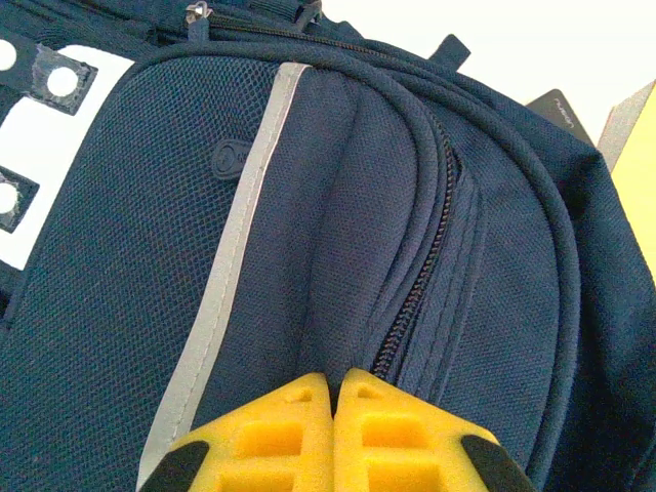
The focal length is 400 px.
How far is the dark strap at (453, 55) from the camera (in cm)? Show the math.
Real span ~ 2.4 cm
Edges: (440, 45), (463, 63)
Span in the image = sqrt((463 - 440)**2 + (63 - 45)**2) = 29 px
Depth = focal length * real span / span in the image = 400 * 2.4 / 29 = 33.1 cm
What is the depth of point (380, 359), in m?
0.097
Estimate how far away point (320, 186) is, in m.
0.112
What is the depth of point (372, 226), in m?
0.099
